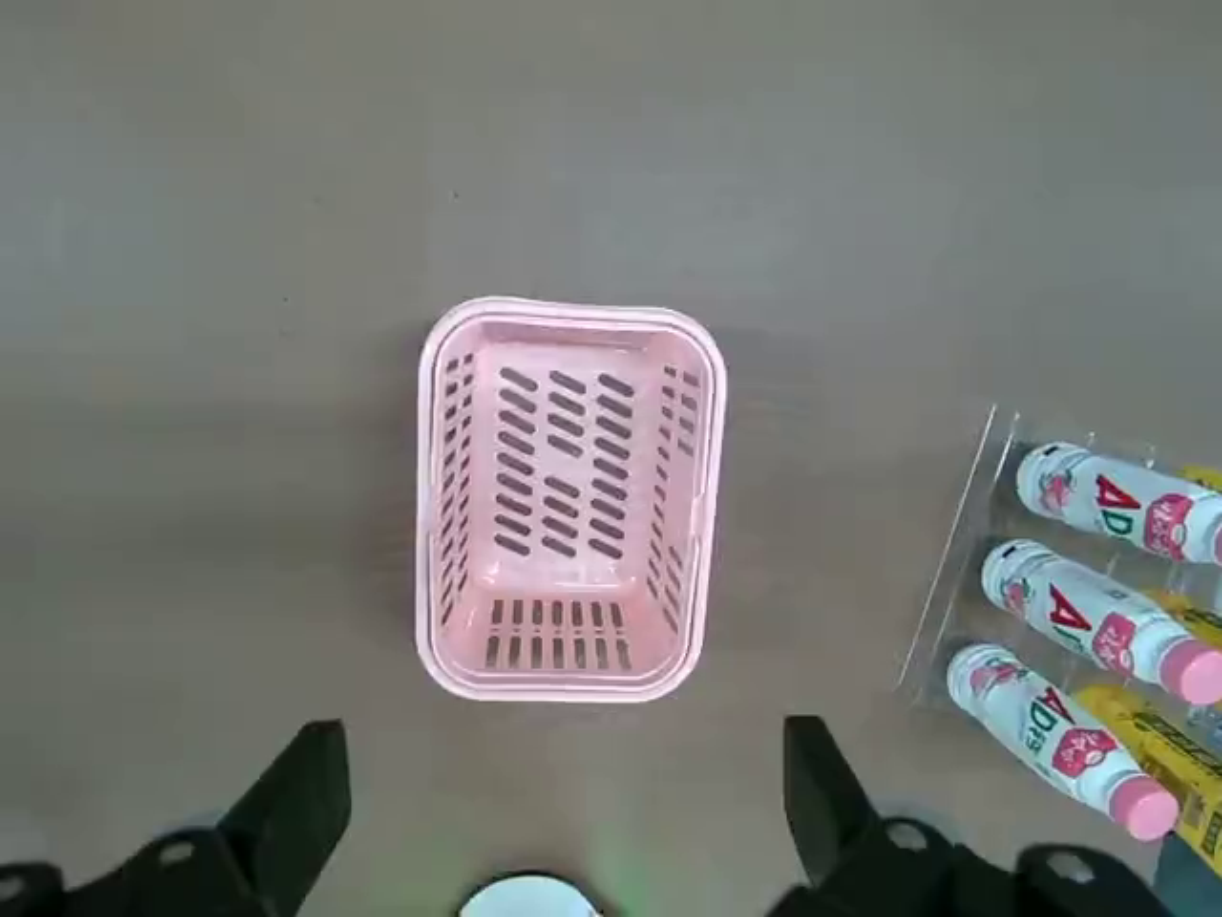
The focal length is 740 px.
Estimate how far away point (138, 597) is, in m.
0.63
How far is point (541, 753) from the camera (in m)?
0.70
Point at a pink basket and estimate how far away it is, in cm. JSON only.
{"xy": [569, 419], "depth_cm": 63.3}
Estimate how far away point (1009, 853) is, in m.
0.77
